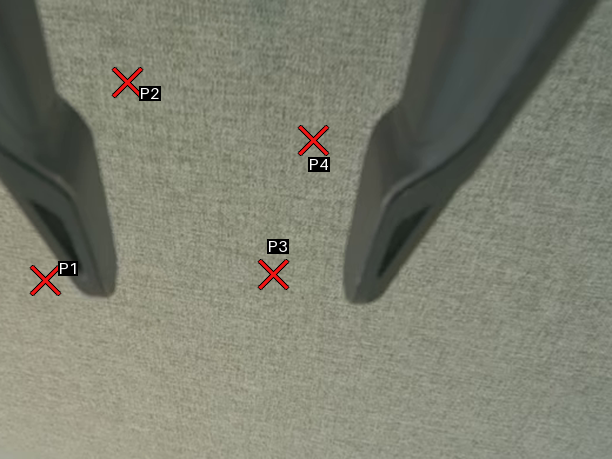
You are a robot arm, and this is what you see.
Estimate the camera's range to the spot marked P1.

240 mm

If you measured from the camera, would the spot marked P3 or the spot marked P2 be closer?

the spot marked P2

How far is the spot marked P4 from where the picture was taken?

187 mm

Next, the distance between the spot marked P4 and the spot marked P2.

61 mm

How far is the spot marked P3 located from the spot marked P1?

102 mm

